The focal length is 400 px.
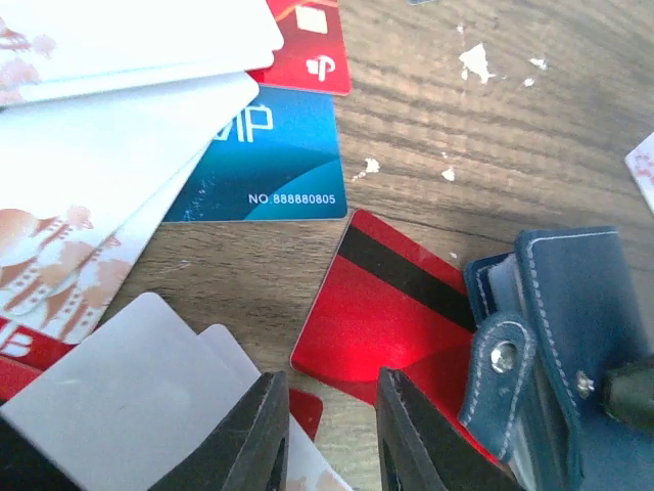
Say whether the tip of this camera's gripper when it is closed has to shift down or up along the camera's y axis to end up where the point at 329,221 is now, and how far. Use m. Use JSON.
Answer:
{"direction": "up", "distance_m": 0.043}

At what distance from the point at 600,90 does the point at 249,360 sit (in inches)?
8.69

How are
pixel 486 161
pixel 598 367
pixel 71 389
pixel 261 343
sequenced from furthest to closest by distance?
1. pixel 486 161
2. pixel 598 367
3. pixel 261 343
4. pixel 71 389

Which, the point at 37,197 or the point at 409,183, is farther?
the point at 409,183

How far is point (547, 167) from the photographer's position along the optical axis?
0.573 feet

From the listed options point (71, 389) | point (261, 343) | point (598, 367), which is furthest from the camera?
point (598, 367)

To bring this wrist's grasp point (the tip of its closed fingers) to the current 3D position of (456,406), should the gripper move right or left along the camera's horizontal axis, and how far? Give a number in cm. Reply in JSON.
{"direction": "right", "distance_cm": 4.0}

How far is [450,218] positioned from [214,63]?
9.3 centimetres

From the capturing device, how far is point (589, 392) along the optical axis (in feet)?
0.423

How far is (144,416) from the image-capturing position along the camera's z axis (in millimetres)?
92

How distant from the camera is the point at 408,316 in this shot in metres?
0.128

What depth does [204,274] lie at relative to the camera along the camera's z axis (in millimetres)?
105

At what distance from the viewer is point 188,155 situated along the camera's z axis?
0.108m

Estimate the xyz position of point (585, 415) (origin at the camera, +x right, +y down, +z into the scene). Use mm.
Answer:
(80, 53, 125)

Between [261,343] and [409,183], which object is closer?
[261,343]

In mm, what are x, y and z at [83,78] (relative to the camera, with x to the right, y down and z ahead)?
(-62, -42, 98)

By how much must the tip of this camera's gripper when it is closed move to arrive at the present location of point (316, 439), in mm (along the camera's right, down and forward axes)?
(-5, 17, 13)

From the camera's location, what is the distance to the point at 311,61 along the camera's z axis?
133mm

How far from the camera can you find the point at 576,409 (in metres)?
0.122

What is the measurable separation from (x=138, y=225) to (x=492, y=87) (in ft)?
0.494

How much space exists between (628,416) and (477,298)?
0.210 feet

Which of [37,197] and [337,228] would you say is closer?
[37,197]

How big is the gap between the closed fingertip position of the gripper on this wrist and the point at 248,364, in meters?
0.024

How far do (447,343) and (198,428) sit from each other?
0.263 ft

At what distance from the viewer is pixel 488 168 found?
15.9 centimetres

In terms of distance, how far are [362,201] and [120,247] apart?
7.2cm

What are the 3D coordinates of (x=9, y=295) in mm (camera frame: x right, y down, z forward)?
(-70, 10, 86)
